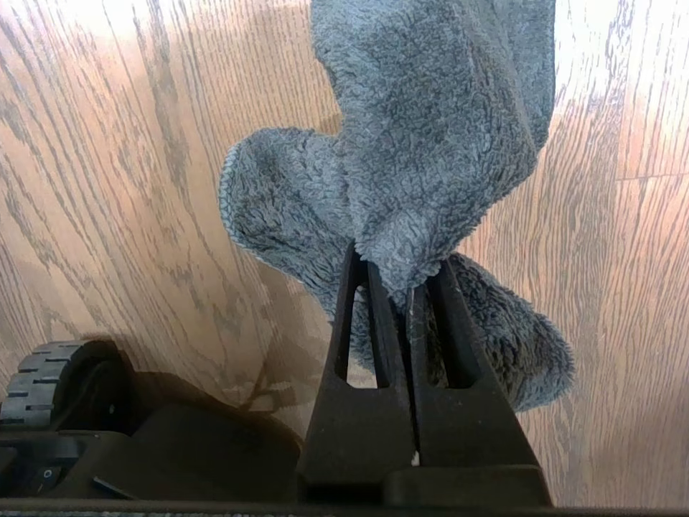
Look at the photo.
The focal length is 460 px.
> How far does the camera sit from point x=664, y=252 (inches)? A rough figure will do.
19 inches
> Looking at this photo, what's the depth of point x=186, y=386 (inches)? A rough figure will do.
23 inches
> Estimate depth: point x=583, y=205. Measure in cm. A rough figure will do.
45 centimetres
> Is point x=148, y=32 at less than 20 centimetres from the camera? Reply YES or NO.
NO
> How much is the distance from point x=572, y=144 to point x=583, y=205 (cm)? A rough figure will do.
6 centimetres
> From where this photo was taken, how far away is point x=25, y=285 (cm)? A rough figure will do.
53 centimetres
